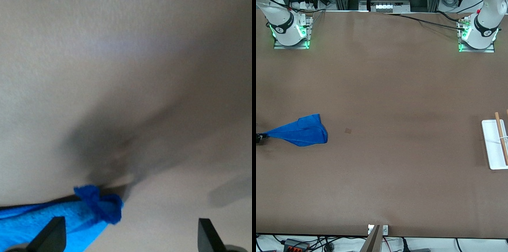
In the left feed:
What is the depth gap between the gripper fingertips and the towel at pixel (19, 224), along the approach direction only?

Estimated 43 mm.

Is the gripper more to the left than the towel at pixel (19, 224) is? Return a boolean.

False

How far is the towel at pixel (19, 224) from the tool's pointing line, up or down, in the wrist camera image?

24 mm down in the tool frame.

